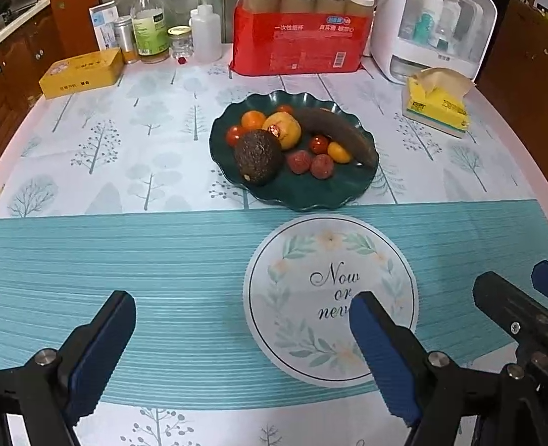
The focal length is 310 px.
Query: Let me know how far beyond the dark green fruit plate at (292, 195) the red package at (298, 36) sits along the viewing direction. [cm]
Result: 10.4 cm.
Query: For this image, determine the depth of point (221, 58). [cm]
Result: 59.6 cm.
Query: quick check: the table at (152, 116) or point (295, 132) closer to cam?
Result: Point (295, 132).
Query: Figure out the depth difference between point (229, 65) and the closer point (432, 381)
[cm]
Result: 51.1 cm.
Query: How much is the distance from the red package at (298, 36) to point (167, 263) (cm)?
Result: 45.5 cm.
